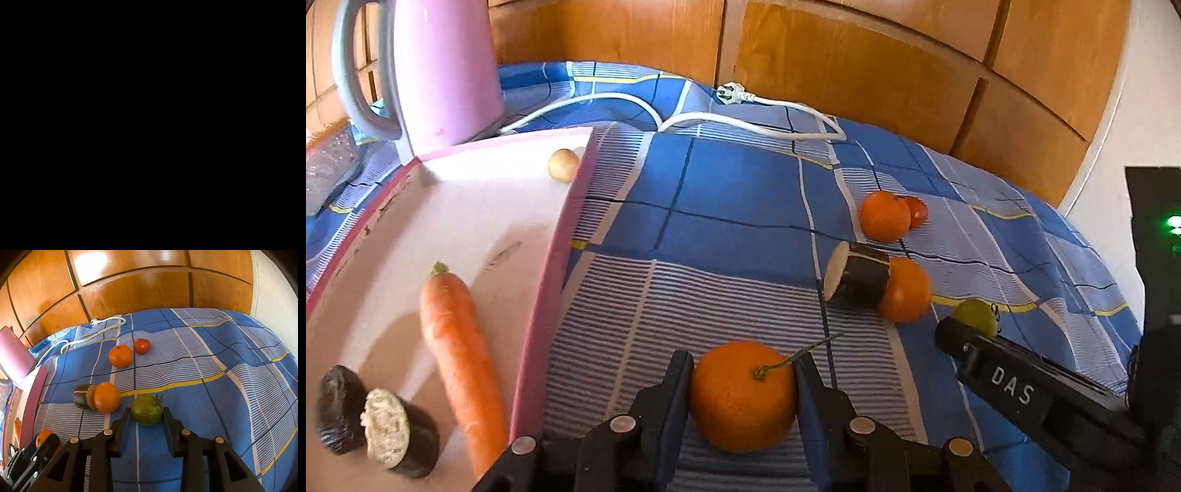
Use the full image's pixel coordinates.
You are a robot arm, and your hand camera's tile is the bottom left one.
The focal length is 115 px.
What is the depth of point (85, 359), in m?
0.219
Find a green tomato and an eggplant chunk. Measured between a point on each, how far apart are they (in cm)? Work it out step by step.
Green tomato: at (146, 409), depth ≈ 10.3 cm
Eggplant chunk: at (82, 395), depth ≈ 12.1 cm
Offset across the image ≈ 7.7 cm
Depth offset = 12.1 - 10.3 = 1.8 cm
Straight-line distance = √(offset across the image² + depth offset²) = √(7.7² + 1.8²) = 7.9 cm
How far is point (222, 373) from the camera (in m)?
0.139
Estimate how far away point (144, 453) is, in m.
0.097
